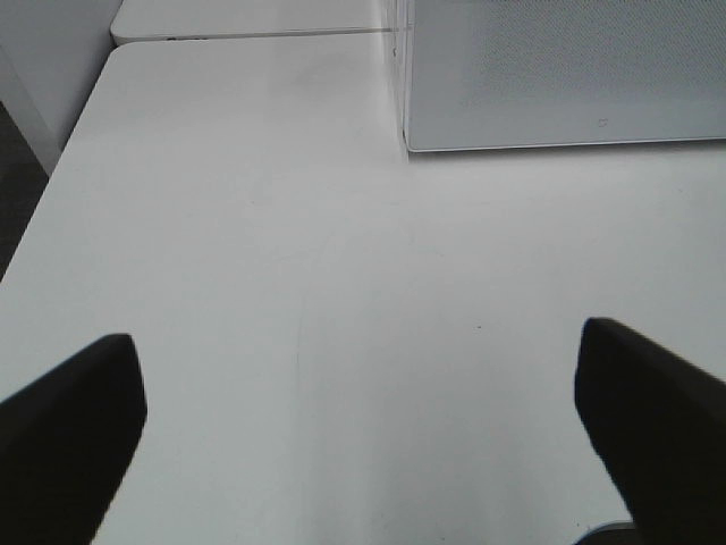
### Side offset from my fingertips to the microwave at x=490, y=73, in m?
0.116 m right or so.

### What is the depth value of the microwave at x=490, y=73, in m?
It's roughly 0.480 m from the lens.

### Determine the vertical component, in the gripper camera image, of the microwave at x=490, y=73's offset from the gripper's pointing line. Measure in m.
You need 0.041 m up.

